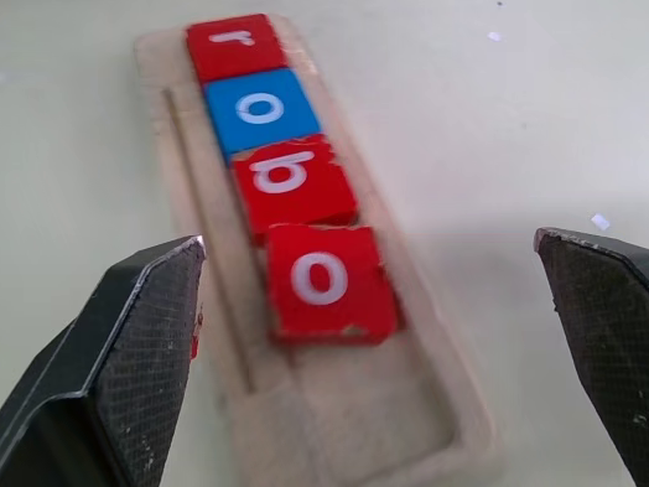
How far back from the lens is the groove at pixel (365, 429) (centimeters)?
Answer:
11.3cm
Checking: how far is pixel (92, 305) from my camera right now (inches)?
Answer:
2.7in
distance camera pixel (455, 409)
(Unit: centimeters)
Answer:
11.7cm
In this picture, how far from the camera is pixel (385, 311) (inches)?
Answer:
4.7in
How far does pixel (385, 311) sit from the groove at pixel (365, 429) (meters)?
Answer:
0.028m
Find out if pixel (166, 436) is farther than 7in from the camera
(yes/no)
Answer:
No
